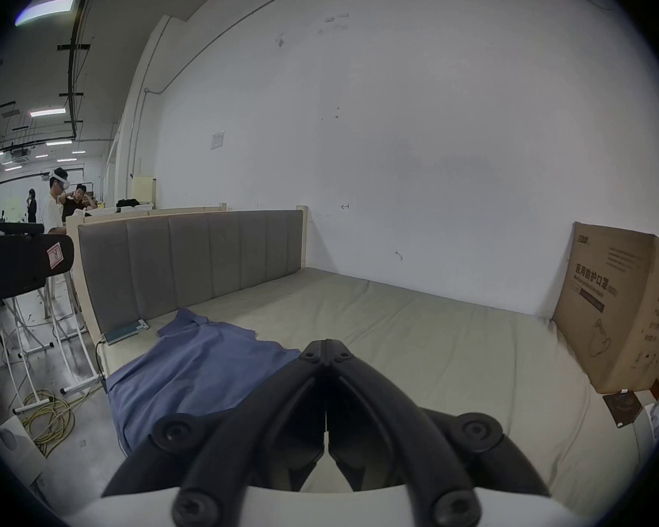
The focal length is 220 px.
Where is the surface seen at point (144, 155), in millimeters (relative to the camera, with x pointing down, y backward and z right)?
(-2275, -3097, -3984)

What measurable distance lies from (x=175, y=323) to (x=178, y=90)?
3797mm

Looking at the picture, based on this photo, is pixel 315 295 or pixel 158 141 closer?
pixel 315 295

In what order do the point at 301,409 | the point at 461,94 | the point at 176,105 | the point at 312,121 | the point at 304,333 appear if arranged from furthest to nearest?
the point at 176,105 > the point at 312,121 > the point at 461,94 > the point at 304,333 > the point at 301,409

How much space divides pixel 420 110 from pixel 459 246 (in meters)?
0.72

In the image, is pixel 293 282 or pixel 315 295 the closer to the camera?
pixel 315 295

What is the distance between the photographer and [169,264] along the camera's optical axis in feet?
2.06

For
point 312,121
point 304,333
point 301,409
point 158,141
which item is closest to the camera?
point 301,409

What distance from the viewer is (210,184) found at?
1.82 meters

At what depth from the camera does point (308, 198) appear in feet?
4.26

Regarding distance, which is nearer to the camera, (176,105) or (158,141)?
(176,105)

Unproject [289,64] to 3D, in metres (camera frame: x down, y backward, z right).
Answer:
(-1.488, -1.135, -0.290)

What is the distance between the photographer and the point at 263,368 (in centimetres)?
46.5

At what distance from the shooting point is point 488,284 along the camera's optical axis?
34.53 inches

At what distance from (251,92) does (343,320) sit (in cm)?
189.4

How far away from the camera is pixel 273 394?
66 millimetres

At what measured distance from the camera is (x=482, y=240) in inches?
33.93

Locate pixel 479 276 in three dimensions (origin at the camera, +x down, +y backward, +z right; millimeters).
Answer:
(71, -897, 736)

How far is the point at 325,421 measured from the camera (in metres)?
0.09

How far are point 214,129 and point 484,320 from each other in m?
2.57

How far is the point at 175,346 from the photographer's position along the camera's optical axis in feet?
1.50

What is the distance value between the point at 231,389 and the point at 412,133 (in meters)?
1.25

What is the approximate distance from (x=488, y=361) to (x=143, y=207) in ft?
13.36
